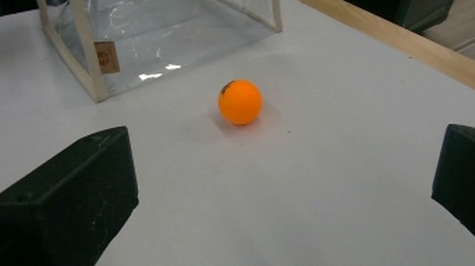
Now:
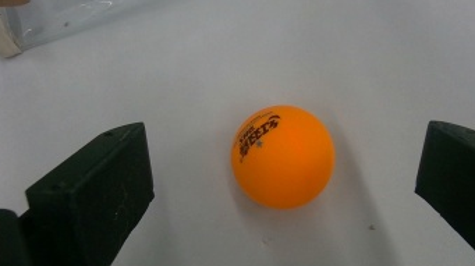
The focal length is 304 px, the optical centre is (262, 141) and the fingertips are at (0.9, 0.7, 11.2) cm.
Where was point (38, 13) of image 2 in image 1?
[122, 77]
